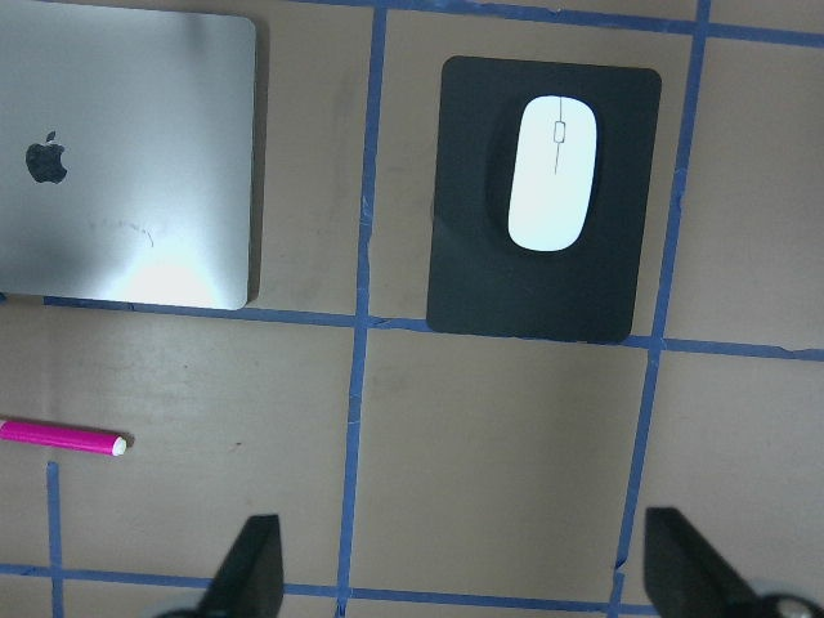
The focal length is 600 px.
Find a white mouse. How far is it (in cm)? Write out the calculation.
Pixel: (550, 193)
Opposite edges: (543, 250), (564, 97)
Span in pixels = sqrt((564 - 543)**2 + (250 - 97)**2) = 154 px
True span ~ 11.2 cm
Depth = focal length * true span / span in pixels = 600 * 11.2 / 154 = 43.6 cm
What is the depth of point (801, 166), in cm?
46.0
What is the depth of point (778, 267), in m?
0.473
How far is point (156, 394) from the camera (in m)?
0.482
